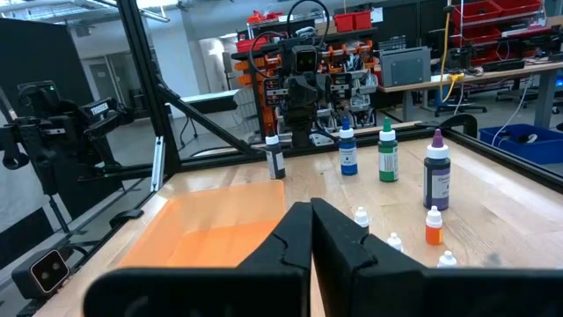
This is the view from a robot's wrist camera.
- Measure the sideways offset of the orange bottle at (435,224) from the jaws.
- Right by 17.3 cm
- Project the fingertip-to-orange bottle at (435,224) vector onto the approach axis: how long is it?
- Around 19.9 cm
